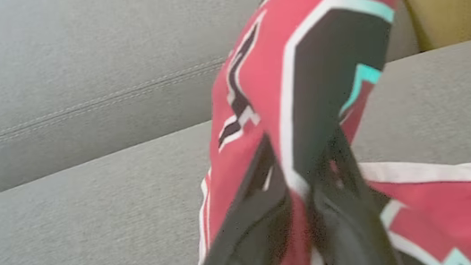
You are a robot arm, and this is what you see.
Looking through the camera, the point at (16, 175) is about 19.4 in away.
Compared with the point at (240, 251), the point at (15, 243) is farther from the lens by 10.2 in.
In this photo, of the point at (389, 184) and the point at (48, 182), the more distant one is the point at (48, 182).
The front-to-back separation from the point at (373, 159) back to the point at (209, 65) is 6.7 in.
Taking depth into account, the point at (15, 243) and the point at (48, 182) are 2.4 in apart.
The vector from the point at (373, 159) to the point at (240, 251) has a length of 8.8 in.
